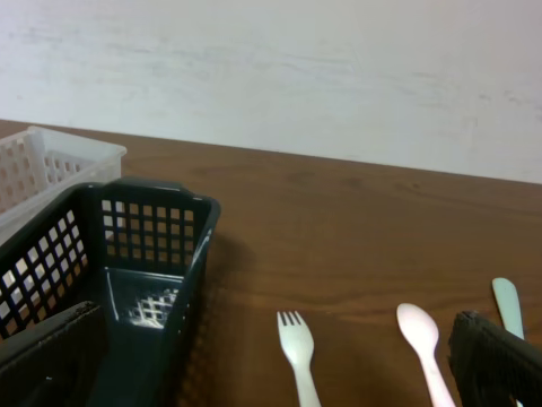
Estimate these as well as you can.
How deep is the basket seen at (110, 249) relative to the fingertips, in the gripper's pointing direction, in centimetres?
Roughly 20.9 centimetres
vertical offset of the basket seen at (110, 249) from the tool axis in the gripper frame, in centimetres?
10.4 centimetres down
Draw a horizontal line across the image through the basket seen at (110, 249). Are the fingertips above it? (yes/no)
No
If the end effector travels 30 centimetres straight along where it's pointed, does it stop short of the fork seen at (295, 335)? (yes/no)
No
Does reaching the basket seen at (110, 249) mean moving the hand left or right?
Left
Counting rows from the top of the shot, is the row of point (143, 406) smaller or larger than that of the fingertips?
Larger
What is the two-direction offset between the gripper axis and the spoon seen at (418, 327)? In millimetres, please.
119 millimetres to the right / 152 millimetres down
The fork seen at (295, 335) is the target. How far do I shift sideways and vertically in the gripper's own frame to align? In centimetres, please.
1.5 centimetres to the right / 14.5 centimetres down
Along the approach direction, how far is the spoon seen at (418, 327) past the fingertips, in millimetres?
Roughly 165 millimetres
